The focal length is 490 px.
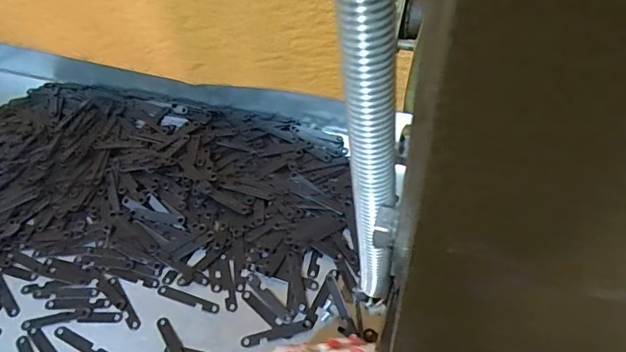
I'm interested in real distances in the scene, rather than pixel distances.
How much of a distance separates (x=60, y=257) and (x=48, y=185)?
0.261ft

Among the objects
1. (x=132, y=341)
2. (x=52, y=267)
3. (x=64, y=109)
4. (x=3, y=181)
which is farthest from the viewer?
(x=64, y=109)

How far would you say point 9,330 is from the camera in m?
0.365

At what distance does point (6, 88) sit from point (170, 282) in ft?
1.143

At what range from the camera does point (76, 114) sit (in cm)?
50.0

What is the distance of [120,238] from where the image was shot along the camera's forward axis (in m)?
0.407

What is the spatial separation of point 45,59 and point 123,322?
1.057 ft

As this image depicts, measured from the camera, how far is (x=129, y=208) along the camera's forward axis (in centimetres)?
42.2

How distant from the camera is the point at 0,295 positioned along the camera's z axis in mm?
386

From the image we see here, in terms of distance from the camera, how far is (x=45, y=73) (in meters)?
0.535

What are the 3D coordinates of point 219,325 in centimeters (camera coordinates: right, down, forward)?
(-7.0, 11.1, 35.8)

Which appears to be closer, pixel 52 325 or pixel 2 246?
pixel 52 325

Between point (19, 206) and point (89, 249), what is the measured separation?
0.300 feet

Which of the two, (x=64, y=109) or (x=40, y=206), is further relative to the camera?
(x=64, y=109)

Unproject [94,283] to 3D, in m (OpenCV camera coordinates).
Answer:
(-0.174, 0.086, 0.385)

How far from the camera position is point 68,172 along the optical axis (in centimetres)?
45.4

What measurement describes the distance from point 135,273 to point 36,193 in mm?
137

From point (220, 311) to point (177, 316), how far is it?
0.032 meters

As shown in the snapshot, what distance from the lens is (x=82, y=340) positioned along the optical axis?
14.07 inches

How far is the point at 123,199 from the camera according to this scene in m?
0.428

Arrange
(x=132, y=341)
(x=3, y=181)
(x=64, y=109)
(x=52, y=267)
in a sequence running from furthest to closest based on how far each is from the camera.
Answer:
(x=64, y=109) → (x=3, y=181) → (x=52, y=267) → (x=132, y=341)

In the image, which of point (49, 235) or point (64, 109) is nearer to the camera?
point (49, 235)

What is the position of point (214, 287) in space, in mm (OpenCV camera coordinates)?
(-77, 87, 377)
